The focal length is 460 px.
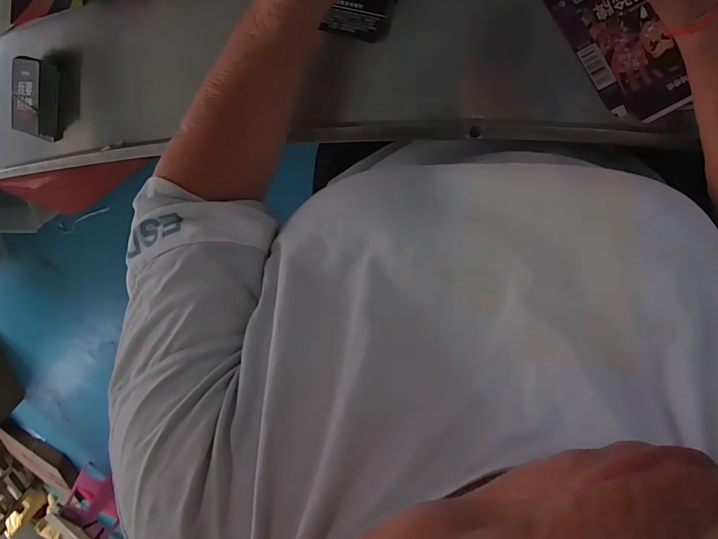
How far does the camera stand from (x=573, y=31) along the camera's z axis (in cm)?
27.6

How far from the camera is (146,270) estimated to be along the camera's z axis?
0.252 m

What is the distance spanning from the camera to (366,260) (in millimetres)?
219

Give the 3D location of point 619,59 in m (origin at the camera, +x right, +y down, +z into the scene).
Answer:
(0.190, -0.156, 0.273)

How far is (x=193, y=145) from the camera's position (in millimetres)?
271

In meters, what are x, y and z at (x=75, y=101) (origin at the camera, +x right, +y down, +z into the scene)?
(-0.340, -0.189, 0.435)

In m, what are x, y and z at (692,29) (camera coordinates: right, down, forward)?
(0.181, -0.133, 0.176)

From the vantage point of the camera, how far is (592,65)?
0.284 m

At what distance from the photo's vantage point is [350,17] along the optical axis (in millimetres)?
301

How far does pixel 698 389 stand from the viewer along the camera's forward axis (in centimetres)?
15.3

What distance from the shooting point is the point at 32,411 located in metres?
2.531

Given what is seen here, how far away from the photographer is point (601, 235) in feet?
0.666
